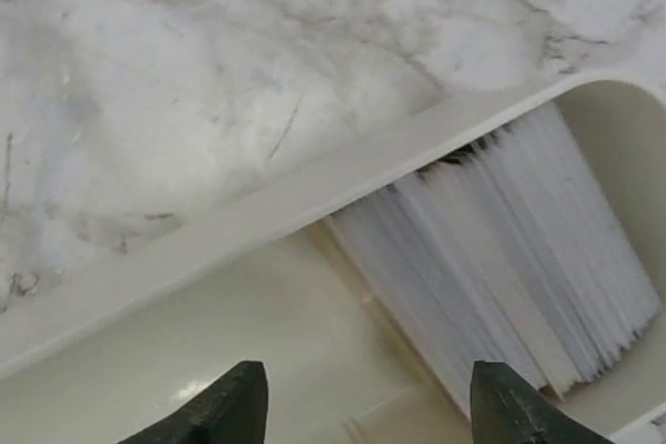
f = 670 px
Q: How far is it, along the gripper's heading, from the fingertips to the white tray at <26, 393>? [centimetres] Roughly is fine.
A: 3cm.
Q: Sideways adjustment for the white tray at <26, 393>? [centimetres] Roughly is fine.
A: Left by 11cm.
